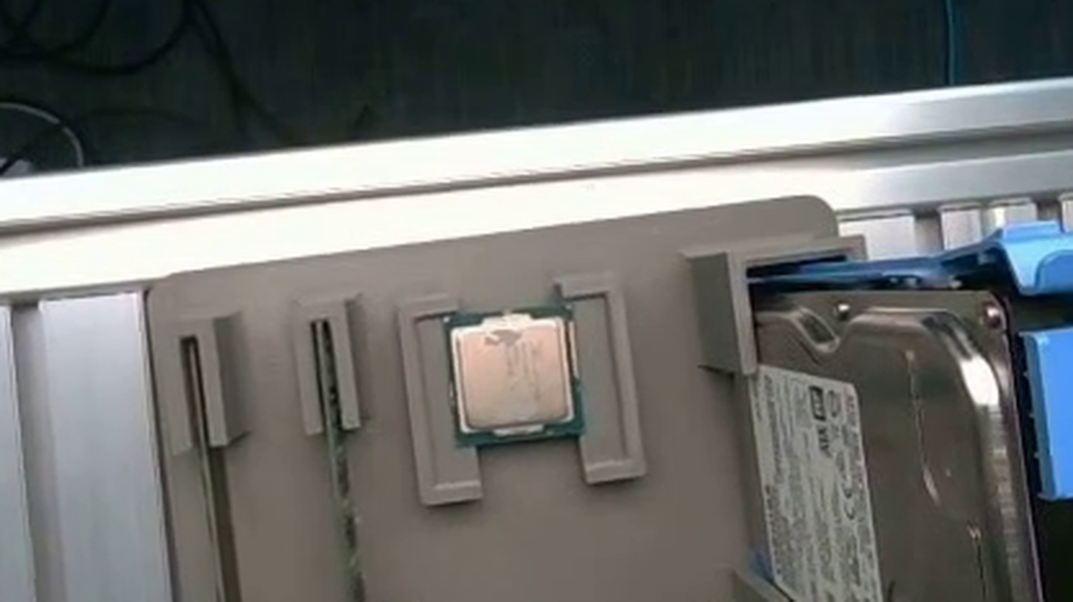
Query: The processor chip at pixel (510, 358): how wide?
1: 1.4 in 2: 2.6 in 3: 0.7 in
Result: 1
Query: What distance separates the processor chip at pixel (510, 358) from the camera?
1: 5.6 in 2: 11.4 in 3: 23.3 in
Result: 2
